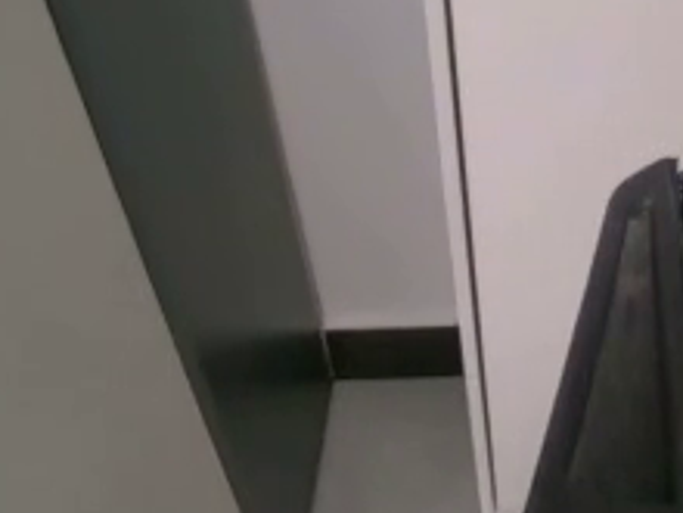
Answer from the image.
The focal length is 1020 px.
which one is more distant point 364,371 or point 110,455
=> point 364,371
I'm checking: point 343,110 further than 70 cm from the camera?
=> yes
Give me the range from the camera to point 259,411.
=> 83.1 cm
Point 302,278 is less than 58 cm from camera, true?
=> no
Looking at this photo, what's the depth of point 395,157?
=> 92.1 cm
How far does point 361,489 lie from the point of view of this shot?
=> 100.7 cm
